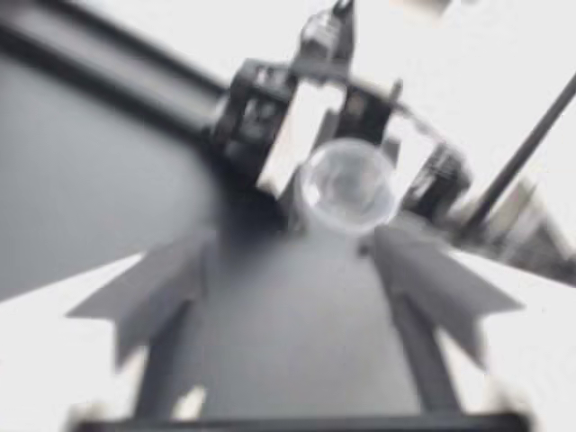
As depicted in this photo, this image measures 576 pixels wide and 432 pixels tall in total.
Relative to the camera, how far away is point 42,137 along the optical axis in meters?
0.515

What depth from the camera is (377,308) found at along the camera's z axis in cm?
55.2

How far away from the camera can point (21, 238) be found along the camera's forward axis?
40.7 centimetres

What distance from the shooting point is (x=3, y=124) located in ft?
1.651

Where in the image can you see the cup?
[348,185]

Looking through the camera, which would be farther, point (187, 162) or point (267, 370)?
point (187, 162)

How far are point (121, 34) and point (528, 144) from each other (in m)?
0.573

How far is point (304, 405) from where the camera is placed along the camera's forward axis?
1.346ft

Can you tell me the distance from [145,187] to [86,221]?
8.5 cm

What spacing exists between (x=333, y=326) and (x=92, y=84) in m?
0.381

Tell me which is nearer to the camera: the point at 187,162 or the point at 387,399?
the point at 387,399

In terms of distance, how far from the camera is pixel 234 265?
0.499 metres

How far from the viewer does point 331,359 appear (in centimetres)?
46.2

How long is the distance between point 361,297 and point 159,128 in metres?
0.287

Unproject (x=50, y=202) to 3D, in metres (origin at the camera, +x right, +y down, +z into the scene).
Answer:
(-0.201, -0.009, 0.452)

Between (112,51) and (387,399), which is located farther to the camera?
(112,51)

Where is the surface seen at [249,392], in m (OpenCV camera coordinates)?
(-0.039, 0.124, 0.395)

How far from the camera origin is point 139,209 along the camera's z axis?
0.499 m
